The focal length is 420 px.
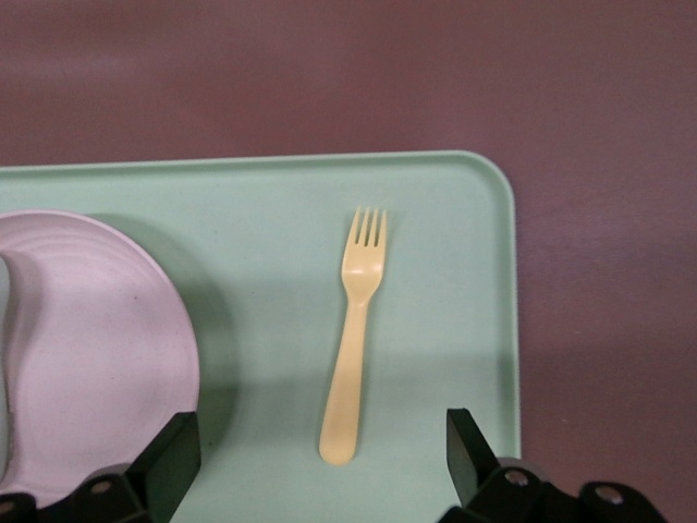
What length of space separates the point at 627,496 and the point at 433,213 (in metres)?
0.185

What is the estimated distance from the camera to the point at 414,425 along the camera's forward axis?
0.255m

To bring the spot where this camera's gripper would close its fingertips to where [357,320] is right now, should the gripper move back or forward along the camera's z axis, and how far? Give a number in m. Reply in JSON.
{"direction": "forward", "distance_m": 0.091}

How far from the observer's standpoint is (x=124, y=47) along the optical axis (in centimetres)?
27.4

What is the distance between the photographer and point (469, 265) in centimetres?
25.6

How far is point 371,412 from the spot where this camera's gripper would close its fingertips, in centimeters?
10.1

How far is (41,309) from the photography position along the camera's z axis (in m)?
0.263

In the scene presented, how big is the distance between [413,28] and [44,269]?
279mm

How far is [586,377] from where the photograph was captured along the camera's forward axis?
25.4 cm

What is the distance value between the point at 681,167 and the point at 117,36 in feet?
1.206

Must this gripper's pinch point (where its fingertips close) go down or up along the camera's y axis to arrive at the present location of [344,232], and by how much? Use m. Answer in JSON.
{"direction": "up", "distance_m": 0.079}

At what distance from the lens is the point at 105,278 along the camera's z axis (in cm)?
26.0

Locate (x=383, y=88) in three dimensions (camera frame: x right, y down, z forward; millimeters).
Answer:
(21, -110, 265)

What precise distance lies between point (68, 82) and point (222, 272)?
0.165 metres

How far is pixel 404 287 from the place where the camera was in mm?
258

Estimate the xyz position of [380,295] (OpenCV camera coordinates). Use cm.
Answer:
(1.8, 2.0, 25.8)

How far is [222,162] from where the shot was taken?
0.261m

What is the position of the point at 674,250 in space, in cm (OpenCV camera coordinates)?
(19.6, -0.8, 25.3)

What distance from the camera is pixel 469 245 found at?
0.842 feet

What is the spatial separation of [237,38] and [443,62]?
0.437ft

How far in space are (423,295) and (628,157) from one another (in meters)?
0.153

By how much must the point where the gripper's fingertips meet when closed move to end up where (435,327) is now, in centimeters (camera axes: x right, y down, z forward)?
(6.2, -2.1, 9.3)
